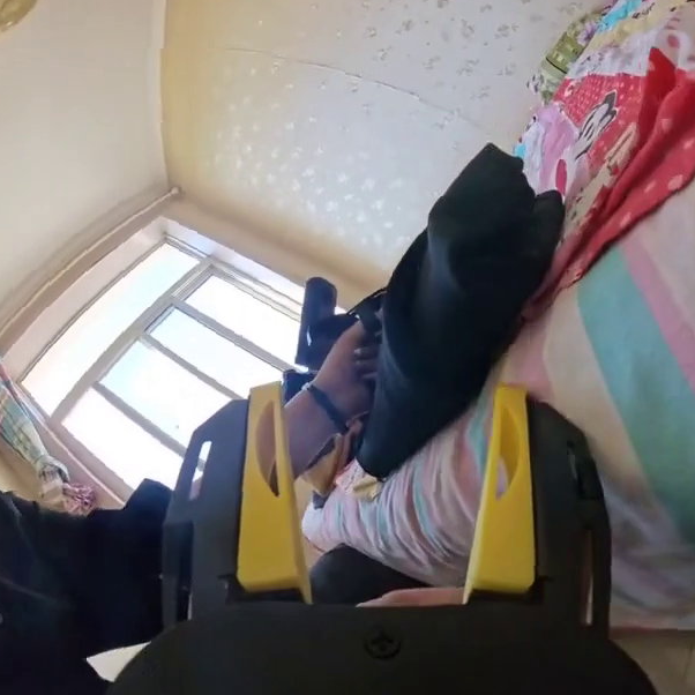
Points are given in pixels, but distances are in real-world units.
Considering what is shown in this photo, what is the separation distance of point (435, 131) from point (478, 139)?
7.77 inches

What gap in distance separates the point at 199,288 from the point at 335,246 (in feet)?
3.329

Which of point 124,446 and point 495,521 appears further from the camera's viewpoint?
point 124,446

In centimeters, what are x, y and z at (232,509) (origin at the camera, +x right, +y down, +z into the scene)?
(-2.9, 3.8, 7.0)

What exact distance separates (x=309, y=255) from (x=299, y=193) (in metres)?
0.457

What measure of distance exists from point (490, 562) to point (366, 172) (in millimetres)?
1846

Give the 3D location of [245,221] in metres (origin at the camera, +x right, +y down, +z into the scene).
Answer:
(-0.762, -0.944, 2.286)

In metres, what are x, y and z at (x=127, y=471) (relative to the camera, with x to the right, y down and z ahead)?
(-1.185, 0.611, 1.422)

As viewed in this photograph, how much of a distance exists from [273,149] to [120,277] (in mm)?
1437

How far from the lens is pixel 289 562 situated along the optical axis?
0.190 feet

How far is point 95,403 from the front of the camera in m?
1.581

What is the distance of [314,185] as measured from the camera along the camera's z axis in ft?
5.973

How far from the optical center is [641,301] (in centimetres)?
7.1

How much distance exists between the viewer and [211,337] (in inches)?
78.62

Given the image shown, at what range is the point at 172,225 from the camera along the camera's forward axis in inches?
89.75

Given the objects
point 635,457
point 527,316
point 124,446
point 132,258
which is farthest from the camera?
point 132,258

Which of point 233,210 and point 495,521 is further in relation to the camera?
point 233,210

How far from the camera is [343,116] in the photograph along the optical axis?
1438 mm

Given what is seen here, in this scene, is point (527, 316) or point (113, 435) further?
point (113, 435)

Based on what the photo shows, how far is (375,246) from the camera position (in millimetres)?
1932

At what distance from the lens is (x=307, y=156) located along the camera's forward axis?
1.700 metres

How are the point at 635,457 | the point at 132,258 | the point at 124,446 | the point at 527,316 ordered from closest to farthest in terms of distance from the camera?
the point at 635,457
the point at 527,316
the point at 124,446
the point at 132,258

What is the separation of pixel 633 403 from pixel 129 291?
2.652m
